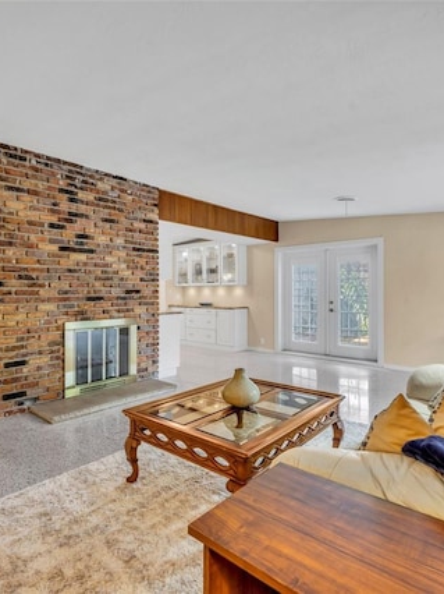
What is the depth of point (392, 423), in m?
1.230
